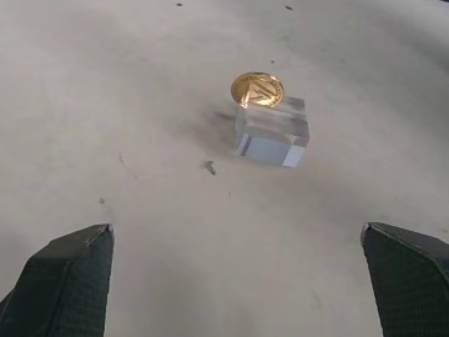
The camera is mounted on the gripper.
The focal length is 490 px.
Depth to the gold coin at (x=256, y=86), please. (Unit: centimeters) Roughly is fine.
22 cm.
